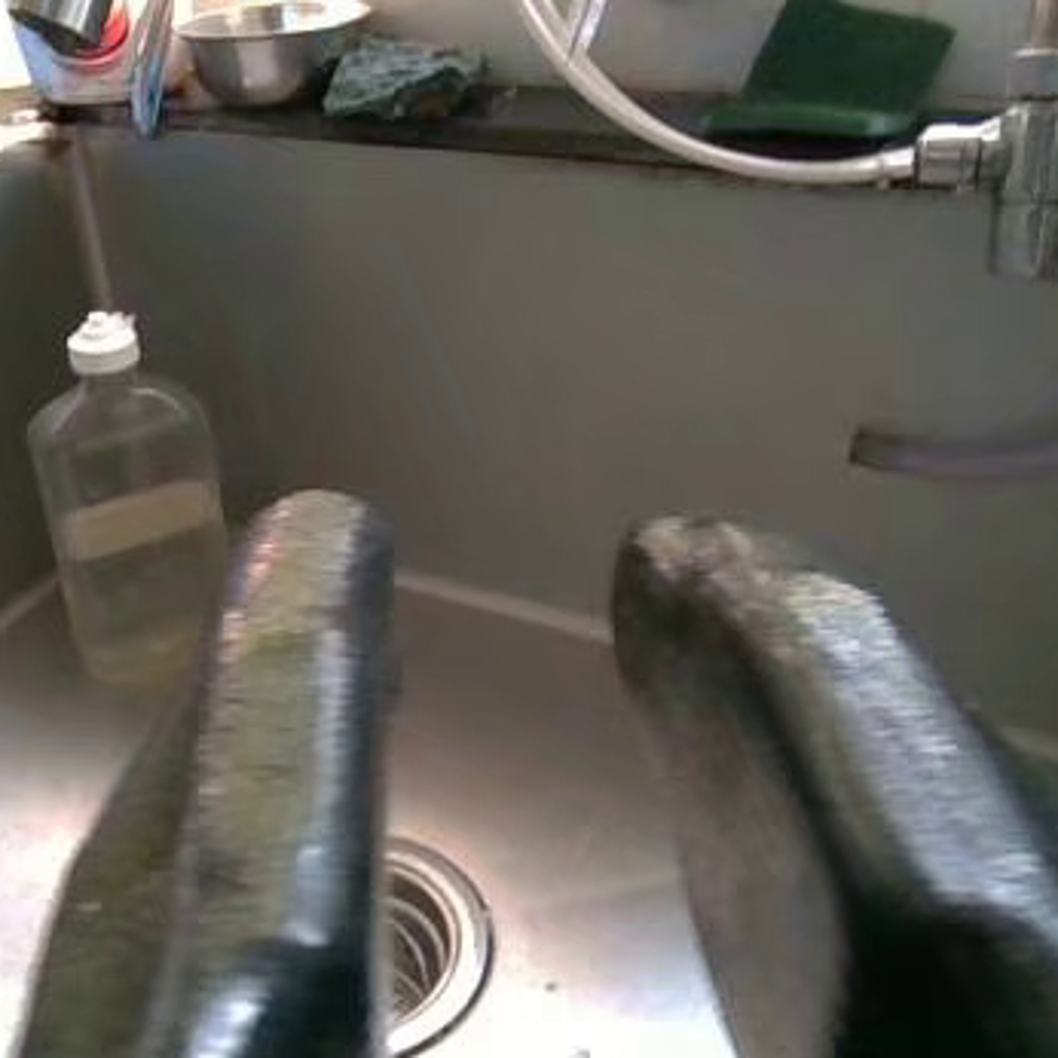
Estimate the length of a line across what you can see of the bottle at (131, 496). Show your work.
True size ≈ 7.3 cm
Edges: (48, 516), (215, 477)
Size in pixels = √((215 - 48)² + (516 - 477)²) = 171 px
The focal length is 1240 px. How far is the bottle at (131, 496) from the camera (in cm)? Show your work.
Distance = focal length · true size / size in pixels = 1240 · 7.3 / 171 = 52.9 cm
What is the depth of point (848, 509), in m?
0.460
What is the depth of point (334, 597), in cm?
7.7
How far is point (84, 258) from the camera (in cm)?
59.1
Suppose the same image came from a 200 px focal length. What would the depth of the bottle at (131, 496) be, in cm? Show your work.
Distance = focal length · true size / size in pixels = 200 · 7.3 / 171 = 8.5 cm
